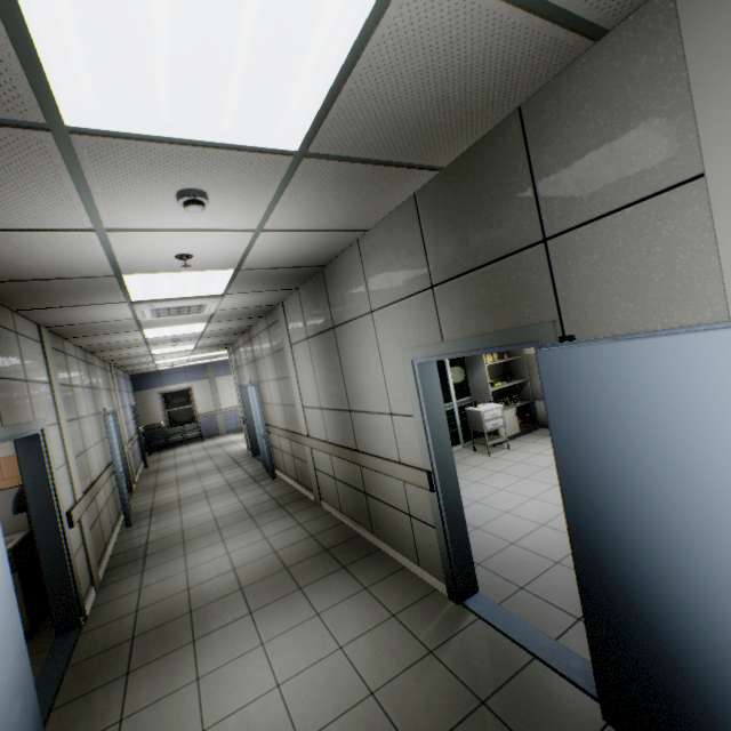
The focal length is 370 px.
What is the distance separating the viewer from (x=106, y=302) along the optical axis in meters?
3.91

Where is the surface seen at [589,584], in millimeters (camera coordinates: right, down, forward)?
(1158, 1128, 1886)

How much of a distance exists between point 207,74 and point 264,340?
6.06 meters

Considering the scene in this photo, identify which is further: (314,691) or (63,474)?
(63,474)

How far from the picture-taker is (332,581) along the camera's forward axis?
12.3 feet

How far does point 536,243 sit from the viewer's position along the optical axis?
1.93 metres

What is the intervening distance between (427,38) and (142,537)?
7.23 meters

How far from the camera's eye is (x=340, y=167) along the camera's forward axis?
2.11 meters

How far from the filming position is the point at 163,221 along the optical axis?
235 centimetres

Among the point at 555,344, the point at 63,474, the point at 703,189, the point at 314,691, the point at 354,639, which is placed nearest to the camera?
the point at 703,189

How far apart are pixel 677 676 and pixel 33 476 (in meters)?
5.12

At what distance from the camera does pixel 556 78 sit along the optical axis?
170 centimetres

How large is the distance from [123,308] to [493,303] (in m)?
4.21

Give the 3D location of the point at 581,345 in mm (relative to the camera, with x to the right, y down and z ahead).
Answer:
(1000, -92, 1689)

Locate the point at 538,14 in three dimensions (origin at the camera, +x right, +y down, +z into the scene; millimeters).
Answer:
(636, -1291, 1344)

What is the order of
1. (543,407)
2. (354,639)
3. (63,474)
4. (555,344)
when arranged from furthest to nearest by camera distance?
(543,407) > (63,474) > (354,639) > (555,344)

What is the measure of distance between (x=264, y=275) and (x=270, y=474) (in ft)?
17.3

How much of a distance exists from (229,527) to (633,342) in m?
5.90

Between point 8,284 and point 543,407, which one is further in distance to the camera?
point 543,407

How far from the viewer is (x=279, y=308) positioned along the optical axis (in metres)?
5.91

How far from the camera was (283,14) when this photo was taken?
45.2 inches

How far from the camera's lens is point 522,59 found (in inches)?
60.6

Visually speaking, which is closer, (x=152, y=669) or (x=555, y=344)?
(x=555, y=344)
